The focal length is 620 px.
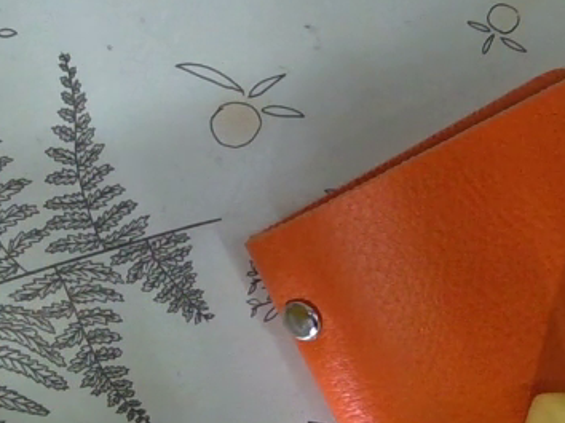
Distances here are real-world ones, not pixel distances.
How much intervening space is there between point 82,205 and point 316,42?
4.9 centimetres

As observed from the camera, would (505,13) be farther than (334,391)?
Yes

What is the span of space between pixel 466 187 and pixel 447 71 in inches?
1.03

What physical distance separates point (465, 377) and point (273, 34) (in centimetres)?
6.3

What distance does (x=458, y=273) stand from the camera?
3.80 inches

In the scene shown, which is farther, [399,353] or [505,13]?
[505,13]

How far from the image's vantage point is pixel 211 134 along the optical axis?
103 millimetres

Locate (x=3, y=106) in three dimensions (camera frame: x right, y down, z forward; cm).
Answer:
(-4.5, -1.7, 9.7)

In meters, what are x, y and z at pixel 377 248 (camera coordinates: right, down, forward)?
(0.014, 0.005, 0.095)

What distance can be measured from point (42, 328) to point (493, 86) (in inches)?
3.45

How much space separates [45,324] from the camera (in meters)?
0.10

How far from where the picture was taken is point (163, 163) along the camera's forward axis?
0.333ft

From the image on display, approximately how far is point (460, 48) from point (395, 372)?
0.190ft

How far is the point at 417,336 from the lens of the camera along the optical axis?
0.10 meters

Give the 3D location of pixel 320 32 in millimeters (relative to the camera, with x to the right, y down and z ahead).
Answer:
(6, -31, 109)

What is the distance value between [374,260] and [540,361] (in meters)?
0.03

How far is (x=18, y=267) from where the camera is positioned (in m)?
0.10

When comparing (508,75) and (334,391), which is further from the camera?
(508,75)

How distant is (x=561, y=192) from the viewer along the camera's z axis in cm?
10.0

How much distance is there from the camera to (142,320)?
0.325 feet

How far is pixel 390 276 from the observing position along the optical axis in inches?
3.73
